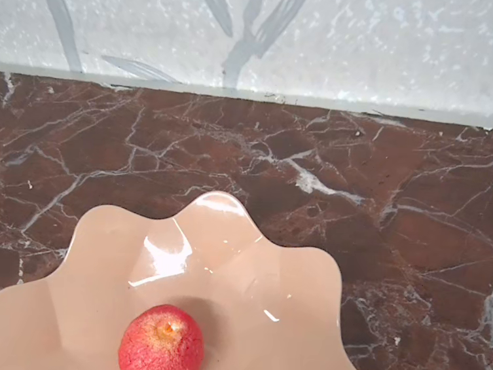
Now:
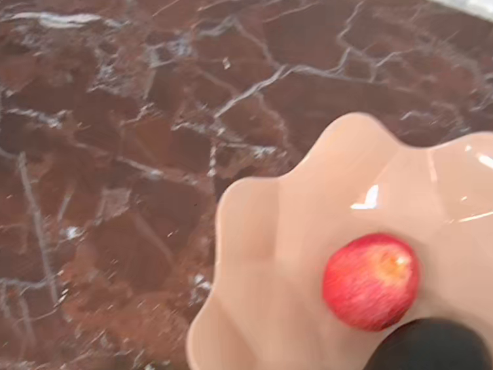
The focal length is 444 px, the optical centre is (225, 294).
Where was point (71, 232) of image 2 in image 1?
out of view
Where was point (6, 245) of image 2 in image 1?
out of view
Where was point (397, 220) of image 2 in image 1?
[172, 284]
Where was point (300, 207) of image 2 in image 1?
[81, 295]
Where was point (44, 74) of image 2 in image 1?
out of view
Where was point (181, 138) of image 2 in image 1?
out of view
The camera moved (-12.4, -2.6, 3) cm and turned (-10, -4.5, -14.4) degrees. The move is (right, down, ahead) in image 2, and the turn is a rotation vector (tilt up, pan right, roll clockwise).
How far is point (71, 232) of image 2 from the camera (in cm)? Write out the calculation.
Same point in image 1: out of view, so can't triangulate
Depth by eye ≈ 35.2 cm
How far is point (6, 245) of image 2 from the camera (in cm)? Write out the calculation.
Same point in image 1: out of view, so can't triangulate
Depth by eye ≈ 35.0 cm
